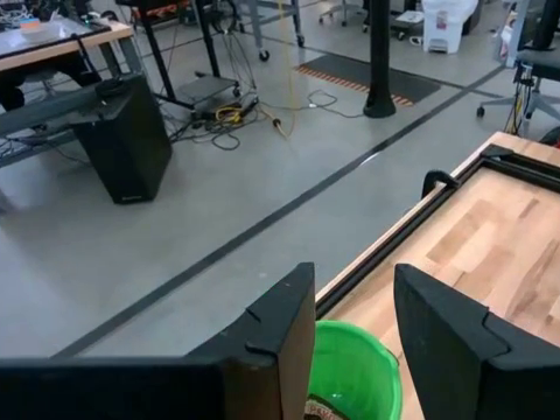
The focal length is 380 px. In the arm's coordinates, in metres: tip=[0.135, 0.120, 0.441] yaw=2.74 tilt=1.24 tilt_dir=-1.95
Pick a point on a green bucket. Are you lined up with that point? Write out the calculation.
Green bucket: pixel (356, 379)
Spot straight below the gripper: below the picture
Gap right in the picture: about 0.008 m
Gap up in the picture: about 0.175 m
Picture right, in the arm's axes = (cos(yaw), sin(yaw)) = (cos(2.74), sin(2.74)) = (-0.920, 0.391)
Picture up, in the arm's axes = (-sin(yaw), cos(yaw)) = (-0.391, -0.920)
Move = gap right * picture right + gap up * picture up = 0.008 * (-0.920, 0.391) + 0.175 * (-0.391, -0.920) = (-0.076, -0.158) m
Goal = tip + move = (0.135, 0.120) + (-0.076, -0.158) = (0.059, -0.038) m
Distance to move = sqrt((-0.076)^2 + (-0.158)^2) = 0.175 m
Lined up (within 0.02 m)? 0.175 >= 0.02, so no
